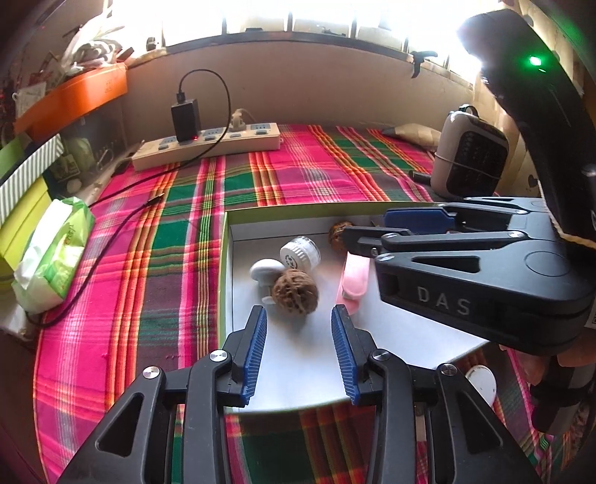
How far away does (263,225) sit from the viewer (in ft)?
0.63

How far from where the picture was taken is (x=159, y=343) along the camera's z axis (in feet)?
0.44

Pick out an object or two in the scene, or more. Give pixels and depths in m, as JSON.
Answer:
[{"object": "rough brown walnut", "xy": [294, 291], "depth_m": 0.142}, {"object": "little white screw-top jar", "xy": [299, 252], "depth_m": 0.160}]

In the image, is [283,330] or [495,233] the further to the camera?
[283,330]

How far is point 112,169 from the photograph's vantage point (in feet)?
1.04

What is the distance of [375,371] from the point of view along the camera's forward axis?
7.1 centimetres

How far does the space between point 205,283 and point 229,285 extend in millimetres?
28

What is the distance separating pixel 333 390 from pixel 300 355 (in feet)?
0.10

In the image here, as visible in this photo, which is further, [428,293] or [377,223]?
[377,223]

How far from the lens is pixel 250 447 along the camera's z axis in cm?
9.7

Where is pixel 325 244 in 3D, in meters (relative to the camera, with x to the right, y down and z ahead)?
(0.025, -0.008, 0.203)

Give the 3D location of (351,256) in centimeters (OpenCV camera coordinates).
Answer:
(4.0, 0.2, 16.6)

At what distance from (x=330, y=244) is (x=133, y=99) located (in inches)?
20.83

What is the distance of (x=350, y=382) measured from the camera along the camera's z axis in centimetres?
7.1

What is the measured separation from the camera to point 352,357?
77mm

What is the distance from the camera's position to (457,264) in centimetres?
6.3

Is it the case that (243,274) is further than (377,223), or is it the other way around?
(377,223)

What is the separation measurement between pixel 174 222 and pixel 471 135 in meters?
0.37
